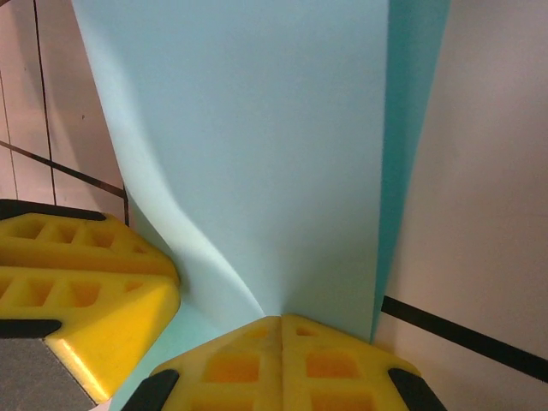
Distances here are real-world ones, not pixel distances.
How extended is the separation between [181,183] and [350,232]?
0.211ft

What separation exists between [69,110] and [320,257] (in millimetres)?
166

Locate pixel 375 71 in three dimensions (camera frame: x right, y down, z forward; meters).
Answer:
(0.020, -0.027, 0.065)

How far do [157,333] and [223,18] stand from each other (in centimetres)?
10.0

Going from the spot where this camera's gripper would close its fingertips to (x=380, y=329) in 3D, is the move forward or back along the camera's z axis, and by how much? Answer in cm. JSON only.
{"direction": "back", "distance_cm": 1.7}

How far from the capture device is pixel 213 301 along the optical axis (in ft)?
0.377

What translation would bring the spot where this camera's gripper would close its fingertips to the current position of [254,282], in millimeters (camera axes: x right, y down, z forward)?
(-8, -13, 6)

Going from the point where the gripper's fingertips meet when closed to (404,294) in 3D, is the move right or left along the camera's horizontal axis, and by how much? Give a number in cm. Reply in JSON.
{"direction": "right", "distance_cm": 2.5}

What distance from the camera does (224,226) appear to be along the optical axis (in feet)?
0.339

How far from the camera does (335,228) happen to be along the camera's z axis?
77mm

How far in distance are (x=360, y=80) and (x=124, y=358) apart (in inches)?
4.10

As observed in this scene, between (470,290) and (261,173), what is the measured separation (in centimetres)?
5.4

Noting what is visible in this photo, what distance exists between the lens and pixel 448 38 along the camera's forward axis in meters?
0.058

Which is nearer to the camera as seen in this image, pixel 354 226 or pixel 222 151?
pixel 354 226

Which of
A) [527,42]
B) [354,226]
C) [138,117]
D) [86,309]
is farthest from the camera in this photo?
[138,117]

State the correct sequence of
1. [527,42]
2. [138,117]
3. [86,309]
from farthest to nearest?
[138,117] > [86,309] > [527,42]

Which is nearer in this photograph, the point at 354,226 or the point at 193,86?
the point at 354,226

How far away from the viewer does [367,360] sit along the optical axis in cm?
6.6

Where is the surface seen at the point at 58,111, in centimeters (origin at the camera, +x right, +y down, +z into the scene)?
(-12.1, -5.5, 18.8)

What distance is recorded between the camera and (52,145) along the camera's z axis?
8.01 inches

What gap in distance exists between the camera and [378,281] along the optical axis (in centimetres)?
7.4

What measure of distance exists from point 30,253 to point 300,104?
0.098 metres

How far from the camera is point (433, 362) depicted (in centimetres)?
6.9

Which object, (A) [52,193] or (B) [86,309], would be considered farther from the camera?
(A) [52,193]

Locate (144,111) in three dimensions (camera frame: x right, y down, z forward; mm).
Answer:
(-48, -36, 125)

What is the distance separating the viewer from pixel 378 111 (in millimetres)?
67

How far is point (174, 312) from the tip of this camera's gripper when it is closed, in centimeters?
4.8
